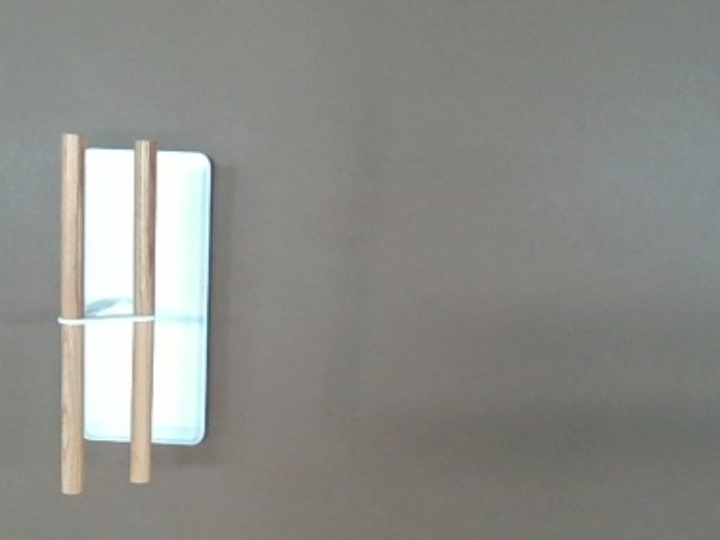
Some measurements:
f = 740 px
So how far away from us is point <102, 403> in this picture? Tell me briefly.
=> Measured from the camera, point <102, 403> is 60.3 centimetres away.
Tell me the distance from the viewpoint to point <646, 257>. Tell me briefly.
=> Point <646, 257> sits 62.7 centimetres from the camera.
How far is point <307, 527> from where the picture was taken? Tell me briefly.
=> From where the picture was taken, point <307, 527> is about 62.2 centimetres away.
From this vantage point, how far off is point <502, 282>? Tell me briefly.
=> The camera is separated from point <502, 282> by 62.1 centimetres.
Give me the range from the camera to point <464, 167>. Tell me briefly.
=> The camera is separated from point <464, 167> by 61.5 centimetres.
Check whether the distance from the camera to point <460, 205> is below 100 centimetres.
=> Yes.
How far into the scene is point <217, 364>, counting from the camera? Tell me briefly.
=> Point <217, 364> sits 61.1 centimetres from the camera.
